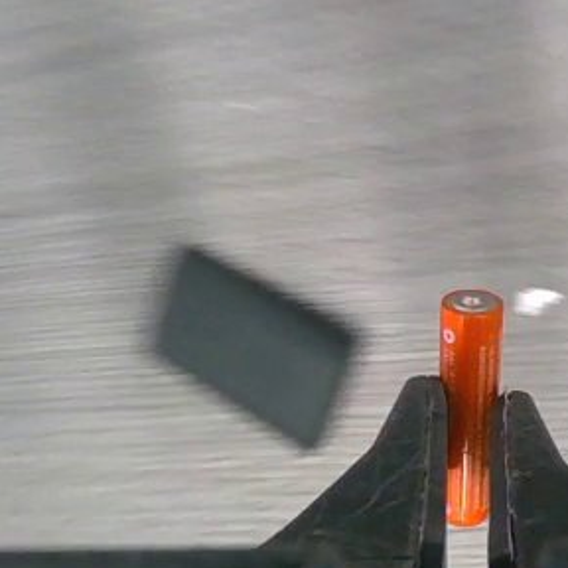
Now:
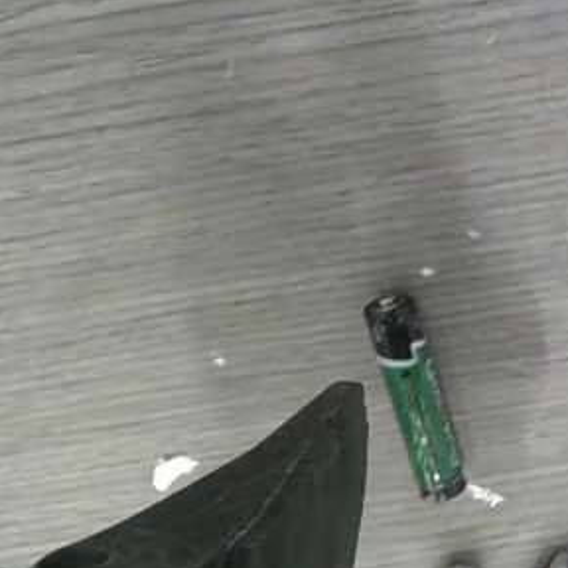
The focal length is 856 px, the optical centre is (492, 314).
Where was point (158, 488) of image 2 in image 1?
[530, 313]
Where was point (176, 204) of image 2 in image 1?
[561, 81]
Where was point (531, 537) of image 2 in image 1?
out of view
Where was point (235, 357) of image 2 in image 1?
out of view
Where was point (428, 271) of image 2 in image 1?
out of view
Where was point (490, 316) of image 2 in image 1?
out of view
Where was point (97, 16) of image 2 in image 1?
out of view
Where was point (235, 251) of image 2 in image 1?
out of view
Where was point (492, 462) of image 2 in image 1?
out of view
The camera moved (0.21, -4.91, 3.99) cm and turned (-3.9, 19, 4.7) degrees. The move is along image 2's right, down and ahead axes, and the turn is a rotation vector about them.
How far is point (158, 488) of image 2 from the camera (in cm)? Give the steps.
Same point in image 1: (530, 313)
Lens distortion: small
Corrected for the turn = (530, 313) rotated by (3.9, -19, -4.7) degrees = (236, 262)
Shift in y = 262 - 488 = -226 px
Pixels from centre = 262 - 314 = -52 px
Depth = (focal length * move down - pixels from centre * move ahead) / shift = (856 * (-4.91) - (-52) * 3.99) / (-226) = (-4202.96 - (-207.48)) / (-226) = -3995.48 / (-226) = 17.7 cm
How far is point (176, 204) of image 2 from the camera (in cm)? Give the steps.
Same point in image 1: (561, 81)
Lens distortion: small
Corrected for the turn = (561, 81) rotated by (3.9, -19, -4.7) degrees = (248, 15)
Shift in y = 15 - 204 = -189 px
Pixels from centre = 15 - 314 = -299 px
Depth = (focal length * move down - pixels from centre * move ahead) / shift = (856 * (-4.91) - (-299) * 3.99) / (-189) = (-4202.96 - (-1193.01)) / (-189) = -3009.95 / (-189) = 15.9 cm
